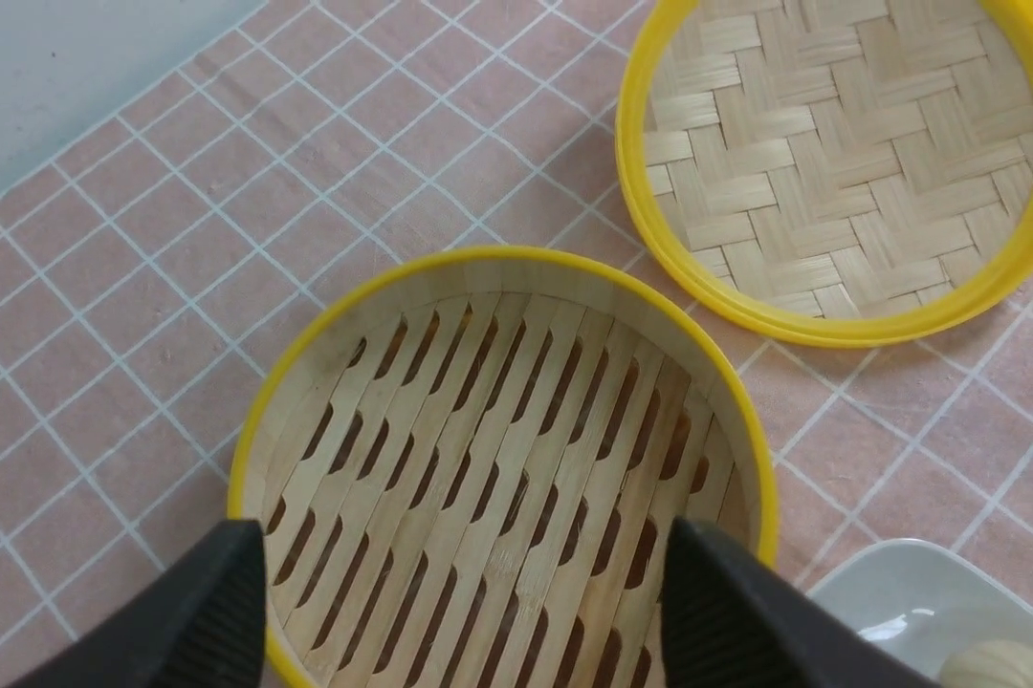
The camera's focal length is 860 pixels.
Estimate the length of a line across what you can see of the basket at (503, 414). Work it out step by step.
Physical size ≈ 21.8 cm
Opposite edges: (233, 468), (770, 465)
Apparent size = √((770 − 233)² + (468 − 465)²) = 537 px
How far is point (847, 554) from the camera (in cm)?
38.3
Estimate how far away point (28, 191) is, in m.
0.522
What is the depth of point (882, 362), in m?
0.421
